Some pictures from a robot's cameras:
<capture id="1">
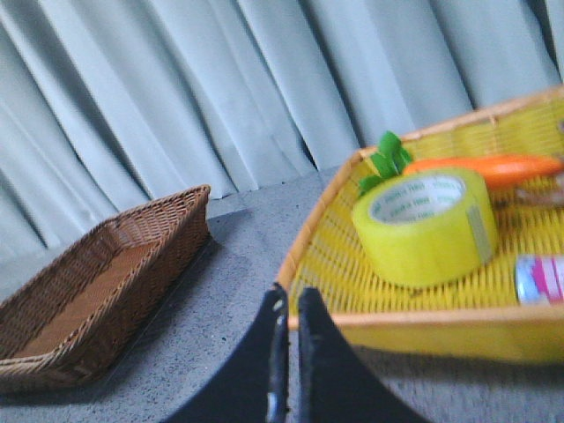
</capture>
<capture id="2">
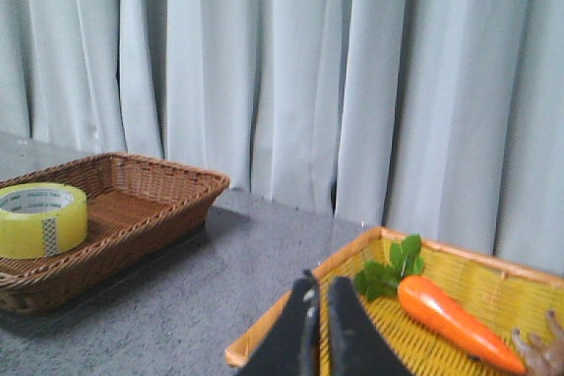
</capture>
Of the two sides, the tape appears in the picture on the left.
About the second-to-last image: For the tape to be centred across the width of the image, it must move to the left.
